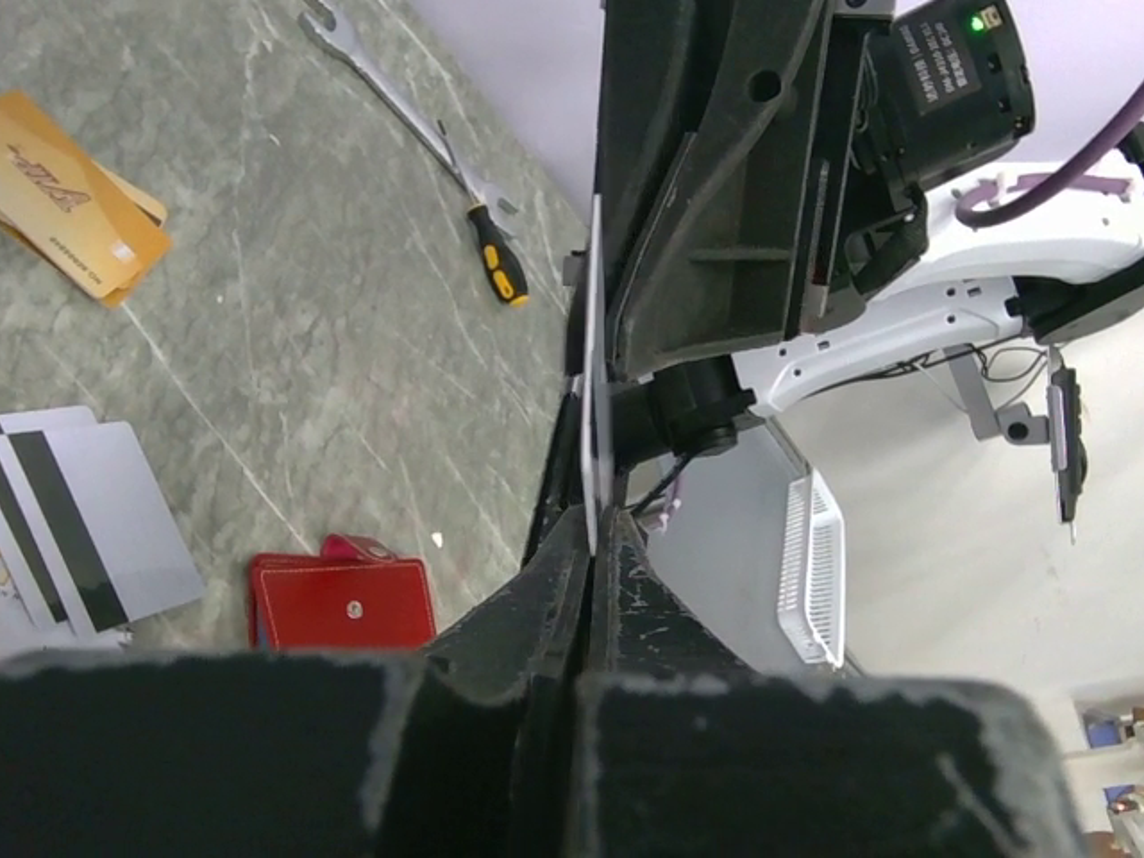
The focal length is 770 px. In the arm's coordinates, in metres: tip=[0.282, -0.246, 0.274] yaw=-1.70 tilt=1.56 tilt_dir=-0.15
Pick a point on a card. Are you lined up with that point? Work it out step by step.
Card: at (79, 472)
Going straight down, the gripper lands at: (29, 746)
Gap right in the picture: about -0.029 m, ignoring height (the point only appears right of the landing spot because of the viewpoint)
Gap up in the picture: about 0.099 m
Picture right, in the arm's axes = (cos(yaw), sin(yaw)) = (cos(-1.70), sin(-1.70)) = (-0.129, -0.992)
Picture up, in the arm's axes = (-sin(yaw), cos(yaw)) = (0.992, -0.129)
Move = gap right * picture right + gap up * picture up = -0.029 * (-0.129, -0.992) + 0.099 * (0.992, -0.129) = (0.102, 0.016) m
Goal = tip + move = (0.282, -0.246) + (0.102, 0.016) = (0.384, -0.230) m
Length of the move = sqrt(0.102^2 + 0.016^2) = 0.103 m
Lined up (within 0.02 m)? 0.103 >= 0.02, so no
